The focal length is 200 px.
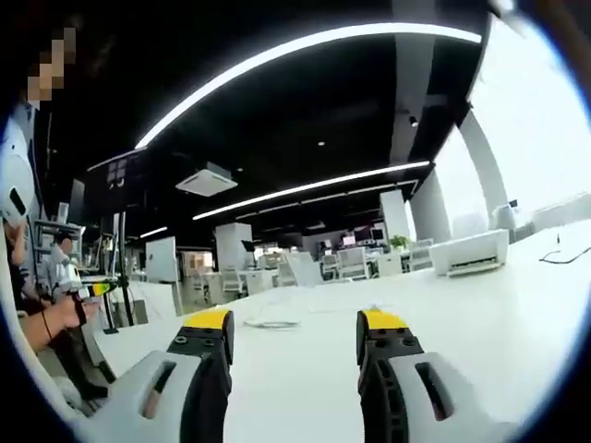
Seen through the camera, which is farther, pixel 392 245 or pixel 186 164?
pixel 392 245

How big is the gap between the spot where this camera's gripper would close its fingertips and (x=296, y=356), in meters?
0.274

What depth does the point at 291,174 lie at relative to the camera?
13.554ft

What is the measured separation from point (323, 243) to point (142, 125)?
5262 millimetres

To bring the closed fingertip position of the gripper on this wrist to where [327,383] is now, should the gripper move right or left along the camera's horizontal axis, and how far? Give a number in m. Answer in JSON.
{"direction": "right", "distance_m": 0.036}

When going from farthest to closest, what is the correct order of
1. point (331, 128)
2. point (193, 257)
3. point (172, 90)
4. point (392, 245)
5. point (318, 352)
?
1. point (193, 257)
2. point (392, 245)
3. point (331, 128)
4. point (172, 90)
5. point (318, 352)

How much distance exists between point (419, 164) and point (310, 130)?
2712 mm

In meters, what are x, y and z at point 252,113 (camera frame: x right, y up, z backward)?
(-0.564, 1.486, -2.250)

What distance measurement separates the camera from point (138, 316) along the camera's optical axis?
1.384 metres

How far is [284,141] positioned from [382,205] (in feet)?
12.596

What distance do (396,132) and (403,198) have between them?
3479mm

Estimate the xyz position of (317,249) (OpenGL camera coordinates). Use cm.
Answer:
(66.1, -74.9, -572.6)

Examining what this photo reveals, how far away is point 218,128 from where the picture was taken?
239.6 centimetres

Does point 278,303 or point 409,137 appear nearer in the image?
point 278,303

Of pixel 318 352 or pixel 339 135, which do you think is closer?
pixel 318 352

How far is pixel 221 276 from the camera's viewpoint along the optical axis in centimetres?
410.2

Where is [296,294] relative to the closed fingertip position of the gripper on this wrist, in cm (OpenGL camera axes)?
(-0.1, -31.8, -85.7)

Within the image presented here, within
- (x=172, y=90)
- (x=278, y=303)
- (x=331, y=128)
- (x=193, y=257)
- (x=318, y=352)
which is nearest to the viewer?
(x=318, y=352)

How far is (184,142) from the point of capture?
245.3cm

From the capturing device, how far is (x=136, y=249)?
4867mm

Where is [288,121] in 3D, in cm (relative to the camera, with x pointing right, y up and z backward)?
(-9.1, 148.7, -252.8)

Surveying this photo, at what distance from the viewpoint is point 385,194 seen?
549.5 centimetres

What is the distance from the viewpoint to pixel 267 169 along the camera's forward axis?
3.785 metres

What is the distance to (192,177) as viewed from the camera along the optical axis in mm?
3028

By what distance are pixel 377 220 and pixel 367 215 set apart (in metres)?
0.343

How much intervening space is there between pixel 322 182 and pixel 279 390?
427.8cm

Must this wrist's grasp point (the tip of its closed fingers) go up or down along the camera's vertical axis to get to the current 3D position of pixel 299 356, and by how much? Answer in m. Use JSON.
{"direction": "down", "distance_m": 0.200}
